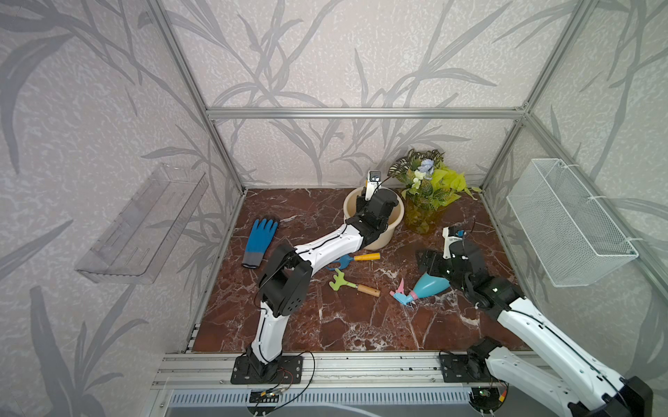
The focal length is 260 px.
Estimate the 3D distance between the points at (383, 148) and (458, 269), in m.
0.67
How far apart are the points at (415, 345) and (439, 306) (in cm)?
15.8
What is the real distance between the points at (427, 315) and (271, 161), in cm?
89.5
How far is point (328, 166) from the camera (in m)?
1.19
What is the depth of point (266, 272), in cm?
53.5
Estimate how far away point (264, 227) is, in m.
1.06
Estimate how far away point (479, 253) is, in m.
0.57
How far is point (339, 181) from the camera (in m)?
1.25
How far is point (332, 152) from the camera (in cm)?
112.9
